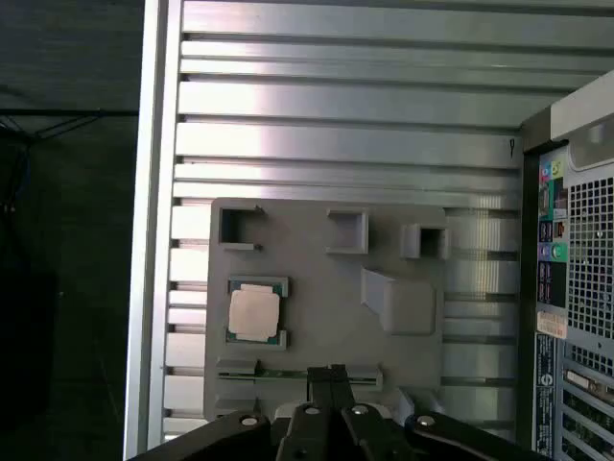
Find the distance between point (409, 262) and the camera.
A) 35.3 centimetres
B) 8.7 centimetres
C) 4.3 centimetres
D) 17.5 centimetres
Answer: A)
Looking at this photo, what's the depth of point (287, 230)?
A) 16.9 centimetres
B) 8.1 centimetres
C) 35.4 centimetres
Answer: C)
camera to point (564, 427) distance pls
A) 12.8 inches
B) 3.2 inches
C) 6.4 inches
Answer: A)
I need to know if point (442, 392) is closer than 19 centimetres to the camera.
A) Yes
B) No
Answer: B)
